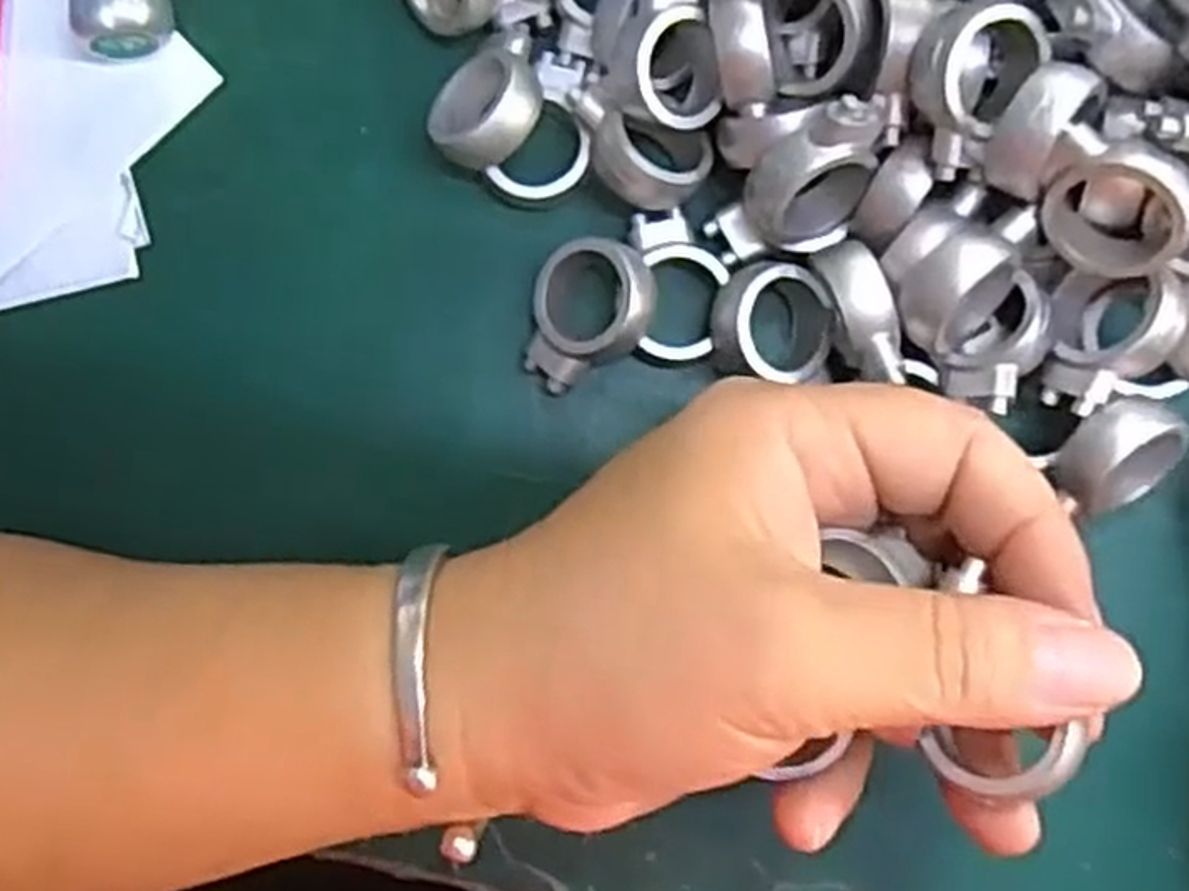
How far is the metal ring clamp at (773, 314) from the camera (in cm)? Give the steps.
Edge pixels: (710, 321), (836, 321)
Actual size ~ 2.7 cm
Size in pixels = 836 - 710 = 126 px
Focal length ~ 1170 px
Depth = focal length * actual size / size in pixels = 1170 * 2.7 / 126 = 25.1 cm
